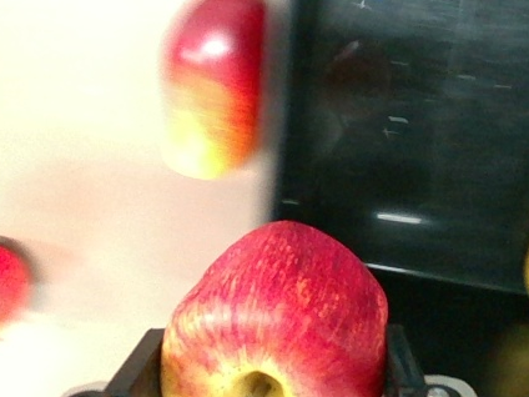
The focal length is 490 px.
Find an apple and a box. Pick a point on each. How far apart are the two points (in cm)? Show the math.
Apple: at (273, 346), depth ≈ 13.0 cm
Box: at (465, 40), depth ≈ 28.7 cm
Gap across the image ≈ 16.0 cm
Depth gap = 28.7 - 13.0 = 15.7 cm
Distance = sqrt(gap across the image^2 + depth gap^2) = sqrt(16.0^2 + 15.7^2) = 22.4 cm
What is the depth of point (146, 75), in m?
0.33
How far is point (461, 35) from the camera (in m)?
0.29
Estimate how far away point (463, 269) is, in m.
0.35
